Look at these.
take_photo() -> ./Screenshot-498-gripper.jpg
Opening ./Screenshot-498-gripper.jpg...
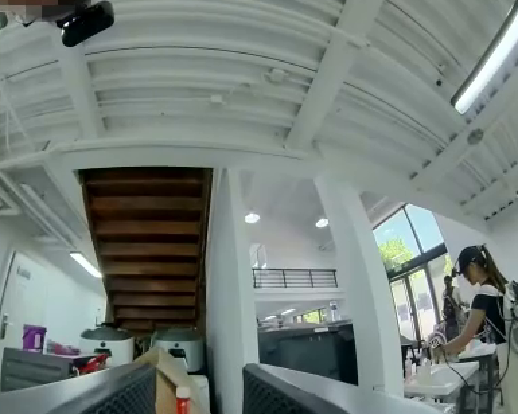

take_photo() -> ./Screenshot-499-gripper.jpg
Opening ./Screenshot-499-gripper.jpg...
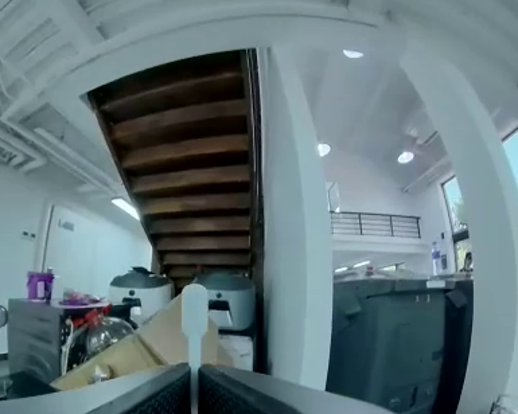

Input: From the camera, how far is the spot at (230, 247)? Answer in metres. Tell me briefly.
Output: 2.25 meters.
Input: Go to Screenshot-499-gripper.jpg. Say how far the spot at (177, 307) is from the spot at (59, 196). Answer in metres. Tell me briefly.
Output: It's about 2.65 meters.
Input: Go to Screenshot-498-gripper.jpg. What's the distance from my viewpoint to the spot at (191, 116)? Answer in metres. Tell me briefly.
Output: Estimated at 1.59 meters.
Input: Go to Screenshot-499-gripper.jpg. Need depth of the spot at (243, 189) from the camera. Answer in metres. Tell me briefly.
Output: The depth is 1.98 meters.
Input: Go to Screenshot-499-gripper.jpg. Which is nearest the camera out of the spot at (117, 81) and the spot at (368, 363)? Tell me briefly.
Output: The closer one is the spot at (368, 363).
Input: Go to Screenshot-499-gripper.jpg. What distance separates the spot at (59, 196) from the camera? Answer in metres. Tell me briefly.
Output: 1.89 meters, roughly.
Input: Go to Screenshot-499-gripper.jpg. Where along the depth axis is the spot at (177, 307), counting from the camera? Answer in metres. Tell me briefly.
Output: Somewhere near 0.63 meters.
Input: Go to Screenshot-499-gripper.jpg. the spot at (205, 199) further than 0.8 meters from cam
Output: yes
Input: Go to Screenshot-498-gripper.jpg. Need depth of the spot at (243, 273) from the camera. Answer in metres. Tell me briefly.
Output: About 1.24 meters from the camera.
